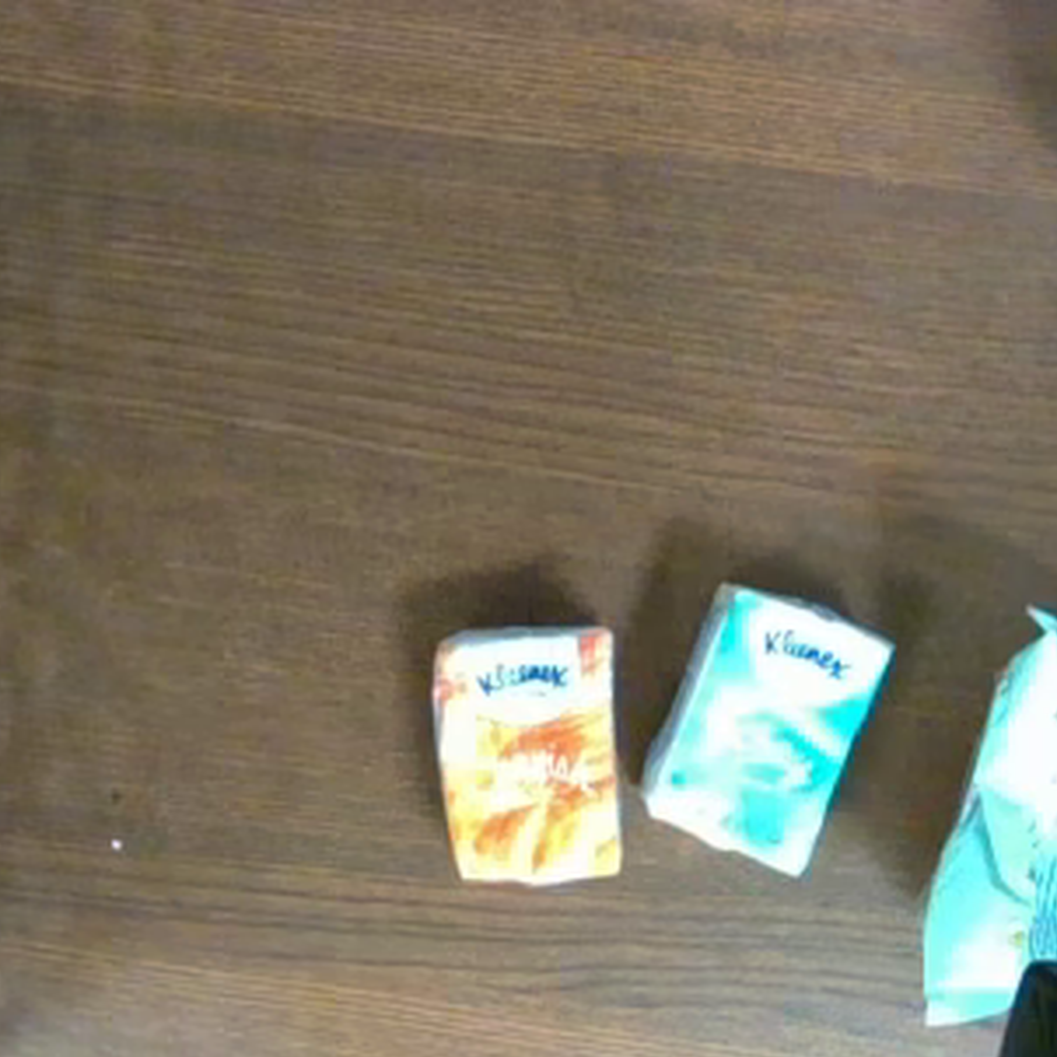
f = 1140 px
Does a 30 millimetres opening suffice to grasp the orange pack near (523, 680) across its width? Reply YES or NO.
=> NO.
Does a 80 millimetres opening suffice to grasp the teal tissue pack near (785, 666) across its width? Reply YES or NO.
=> YES.
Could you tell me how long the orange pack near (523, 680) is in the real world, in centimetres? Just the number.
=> 7.8
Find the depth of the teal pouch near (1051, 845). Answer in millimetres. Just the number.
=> 324
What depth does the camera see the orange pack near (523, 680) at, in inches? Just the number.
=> 13.6
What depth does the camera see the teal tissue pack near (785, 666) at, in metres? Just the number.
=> 0.338
